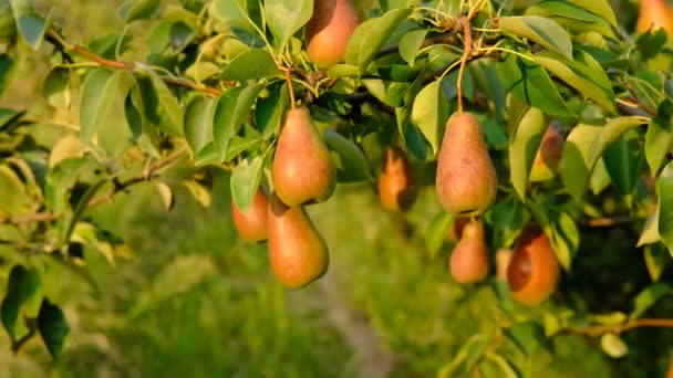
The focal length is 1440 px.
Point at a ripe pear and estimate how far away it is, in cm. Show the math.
Location: (465, 168)
Edge pixels: (461, 113), (468, 214)
Apparent span = sqrt((468 - 461)^2 + (214 - 113)^2) = 101 px
Physical span ≈ 8.8 cm
Depth = focal length * physical span / apparent span = 1440 * 8.8 / 101 = 125.5 cm
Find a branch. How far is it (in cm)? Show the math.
Location: (120, 64)
Edge pixels: (44, 38), (221, 93)
Apparent span = sqrt((221 - 44)^2 + (93 - 38)^2) = 185 px
Physical span ≈ 19.6 cm
Depth = focal length * physical span / apparent span = 1440 * 19.6 / 185 = 152.6 cm
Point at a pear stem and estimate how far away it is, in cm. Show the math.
Location: (464, 58)
Edge pixels: (458, 113), (467, 17)
Apparent span = sqrt((467 - 458)^2 + (113 - 17)^2) = 96 px
Physical span ≈ 8.4 cm
Depth = focal length * physical span / apparent span = 1440 * 8.4 / 96 = 126.0 cm
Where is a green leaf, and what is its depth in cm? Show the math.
Location: (526, 148)
Edge pixels: (519, 197), (535, 107)
Apparent span = sqrt((535 - 519)^2 + (197 - 107)^2) = 91 px
Physical span ≈ 8.9 cm
Depth = focal length * physical span / apparent span = 1440 * 8.9 / 91 = 140.8 cm
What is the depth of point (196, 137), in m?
1.463
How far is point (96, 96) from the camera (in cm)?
144.4
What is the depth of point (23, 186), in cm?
172.7
